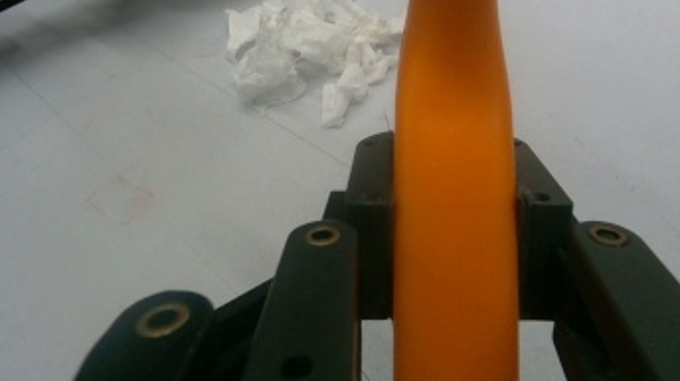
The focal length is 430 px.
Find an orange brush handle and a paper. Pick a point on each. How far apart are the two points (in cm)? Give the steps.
Orange brush handle: pixel (455, 303), depth ≈ 7.3 cm
Paper: pixel (309, 28), depth ≈ 30.4 cm
Offset across the image ≈ 13.1 cm
Depth offset = 30.4 - 7.3 = 23.1 cm
Total distance = sqrt(offset across the image^2 + depth offset^2) = sqrt(13.1^2 + 23.1^2) = 26.6 cm
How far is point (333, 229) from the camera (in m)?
0.073
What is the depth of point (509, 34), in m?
0.319
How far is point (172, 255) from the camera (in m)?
0.240
